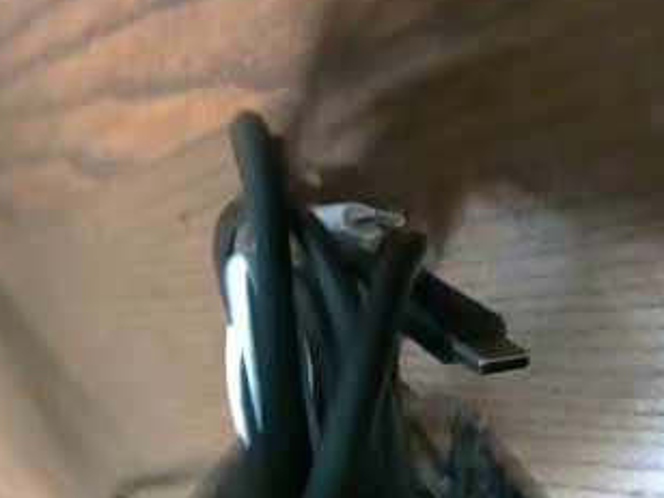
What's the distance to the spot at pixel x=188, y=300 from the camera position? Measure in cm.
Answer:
Maybe 20.2 cm.
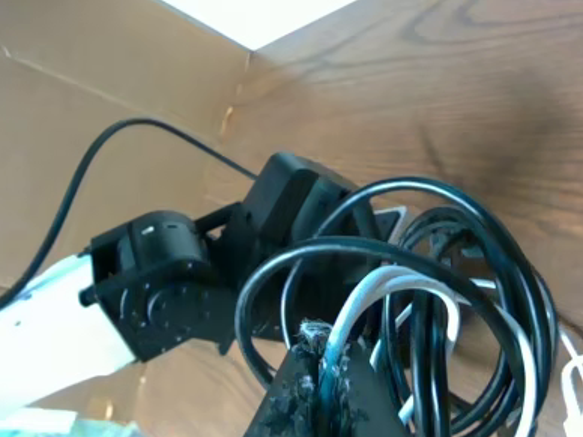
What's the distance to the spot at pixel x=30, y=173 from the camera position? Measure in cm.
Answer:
Maybe 86.5 cm.
